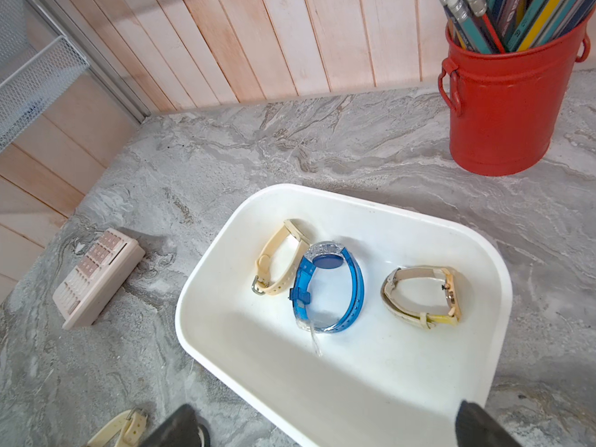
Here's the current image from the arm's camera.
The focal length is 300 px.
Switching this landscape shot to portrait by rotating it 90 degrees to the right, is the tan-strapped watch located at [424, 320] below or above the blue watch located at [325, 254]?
below
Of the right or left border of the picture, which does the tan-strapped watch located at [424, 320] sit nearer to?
right
